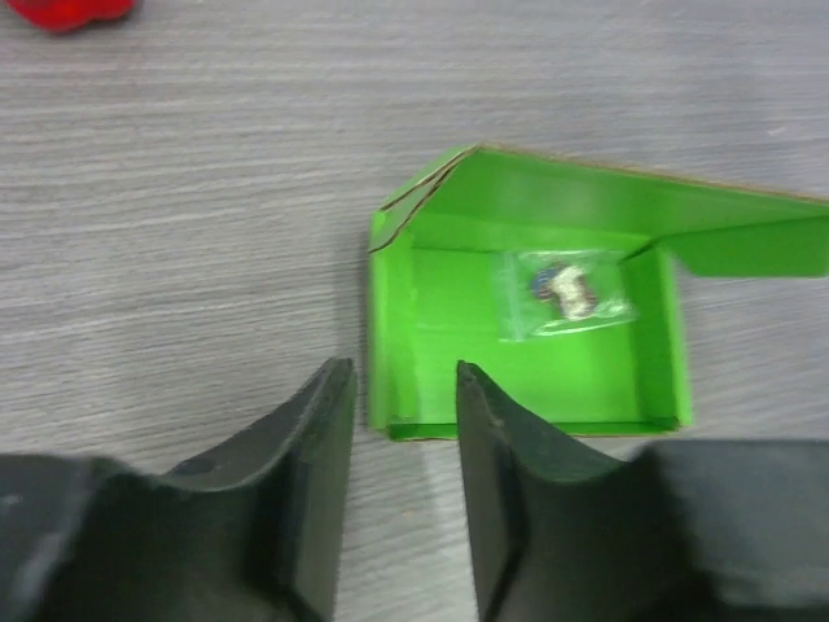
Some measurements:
In the photo, does the box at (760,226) appear to the left of the hand? Answer yes or no. No.
Tool tip moves 1in along its heading. Still short of the box afterwards? Answer yes or no. Yes.
